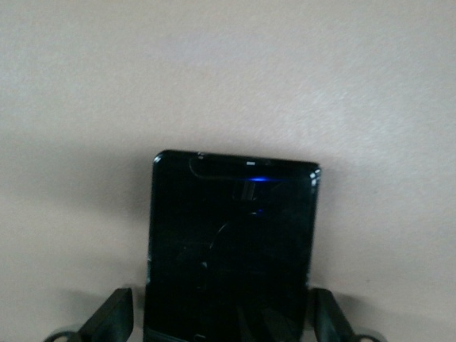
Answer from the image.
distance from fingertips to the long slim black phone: 4.6 cm
